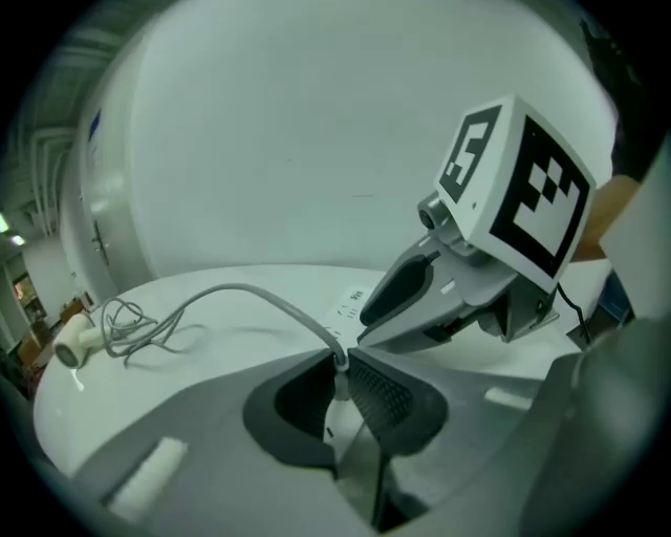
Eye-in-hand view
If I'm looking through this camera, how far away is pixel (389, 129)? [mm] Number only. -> 264
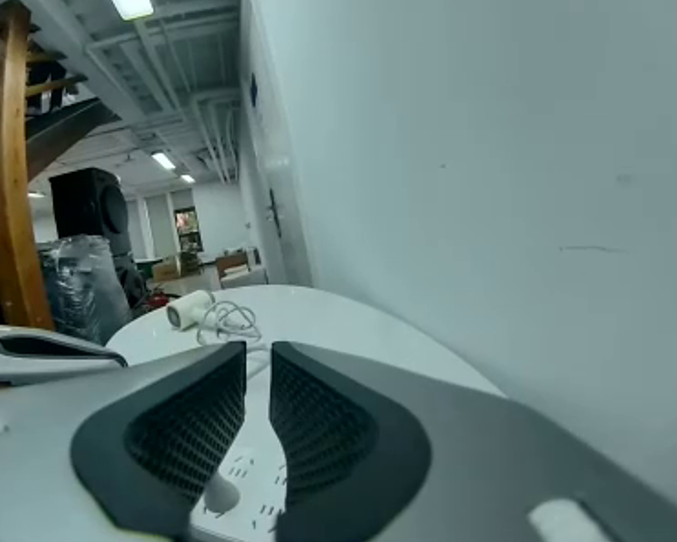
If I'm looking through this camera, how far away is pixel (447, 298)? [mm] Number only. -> 394
